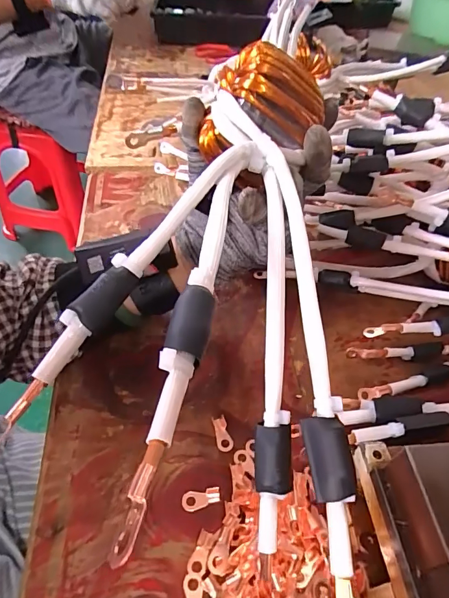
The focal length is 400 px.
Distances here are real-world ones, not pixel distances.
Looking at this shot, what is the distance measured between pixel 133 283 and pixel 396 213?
273mm

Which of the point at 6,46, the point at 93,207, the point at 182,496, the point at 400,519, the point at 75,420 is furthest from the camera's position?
the point at 6,46

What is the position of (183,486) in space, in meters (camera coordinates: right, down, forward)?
(-0.028, 0.127, 0.270)

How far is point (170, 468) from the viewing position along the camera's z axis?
278 millimetres

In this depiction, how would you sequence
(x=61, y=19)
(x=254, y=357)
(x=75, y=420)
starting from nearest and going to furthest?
1. (x=75, y=420)
2. (x=254, y=357)
3. (x=61, y=19)

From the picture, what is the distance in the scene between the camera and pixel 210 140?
0.855 ft

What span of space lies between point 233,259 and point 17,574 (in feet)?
1.016

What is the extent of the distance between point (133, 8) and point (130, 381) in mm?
1043

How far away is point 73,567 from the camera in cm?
23.5

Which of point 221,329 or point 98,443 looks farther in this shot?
point 221,329

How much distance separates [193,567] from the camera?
0.785 ft

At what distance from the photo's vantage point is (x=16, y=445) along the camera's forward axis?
41.0 centimetres

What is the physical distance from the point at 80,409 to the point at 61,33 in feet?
4.017

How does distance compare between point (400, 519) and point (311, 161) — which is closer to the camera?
point (400, 519)

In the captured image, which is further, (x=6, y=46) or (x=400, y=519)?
(x=6, y=46)

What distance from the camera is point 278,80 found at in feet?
0.774

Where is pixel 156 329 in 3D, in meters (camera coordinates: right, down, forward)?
(-0.061, 0.027, 0.355)

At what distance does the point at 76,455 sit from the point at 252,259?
7.46 inches

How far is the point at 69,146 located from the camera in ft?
3.862

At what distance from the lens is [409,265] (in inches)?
15.57

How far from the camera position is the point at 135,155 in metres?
0.556

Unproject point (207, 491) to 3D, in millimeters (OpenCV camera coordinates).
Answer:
(-11, 130, 267)

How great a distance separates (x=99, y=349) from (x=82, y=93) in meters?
0.980
